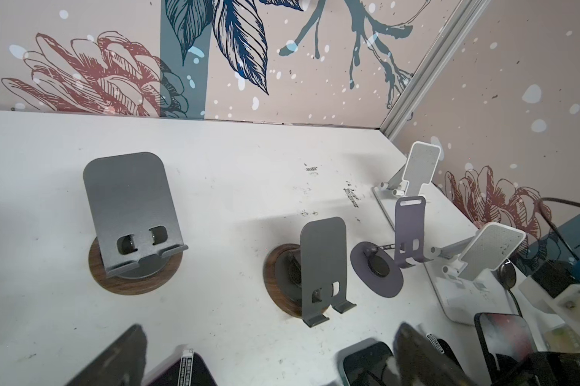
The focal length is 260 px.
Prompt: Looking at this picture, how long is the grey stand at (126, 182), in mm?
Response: 120 millimetres

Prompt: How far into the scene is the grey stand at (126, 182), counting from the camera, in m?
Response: 0.243 metres

